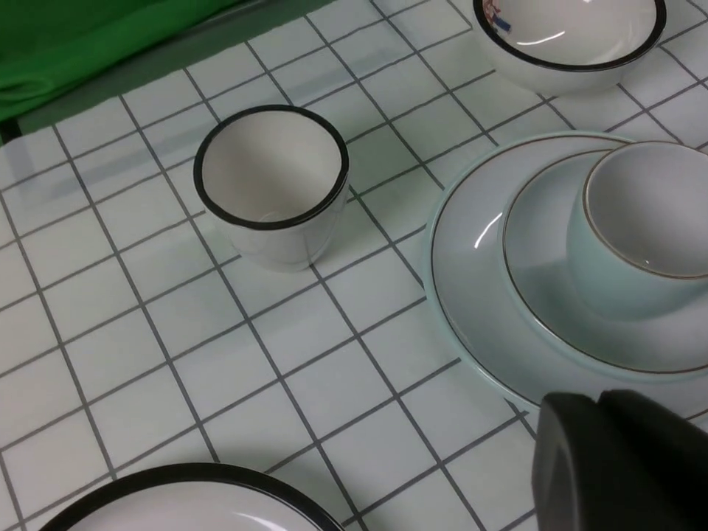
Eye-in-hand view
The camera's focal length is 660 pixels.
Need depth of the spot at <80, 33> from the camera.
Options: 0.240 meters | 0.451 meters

0.451 meters

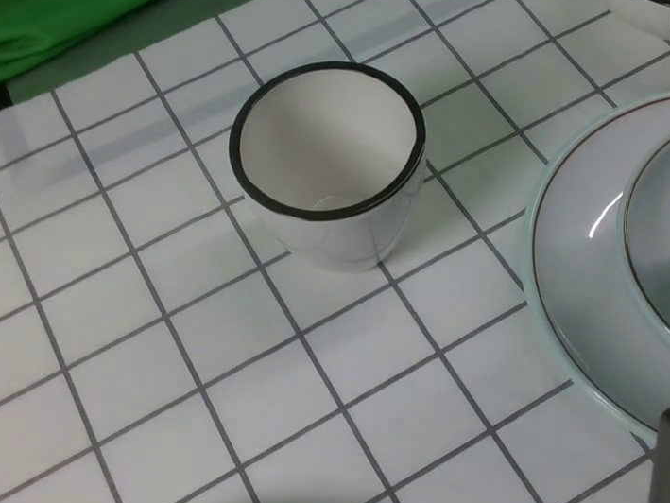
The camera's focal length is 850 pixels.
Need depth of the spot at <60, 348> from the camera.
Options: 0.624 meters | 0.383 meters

0.383 meters

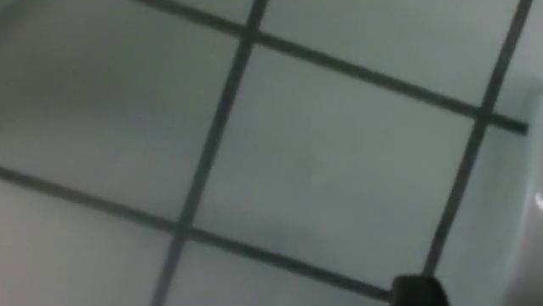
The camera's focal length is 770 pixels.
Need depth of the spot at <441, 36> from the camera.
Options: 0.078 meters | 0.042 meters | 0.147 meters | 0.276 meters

0.147 meters

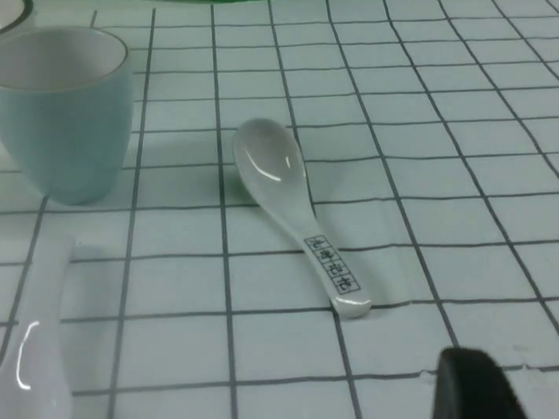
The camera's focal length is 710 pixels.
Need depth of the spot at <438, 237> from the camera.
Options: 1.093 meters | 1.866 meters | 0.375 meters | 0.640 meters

0.375 meters

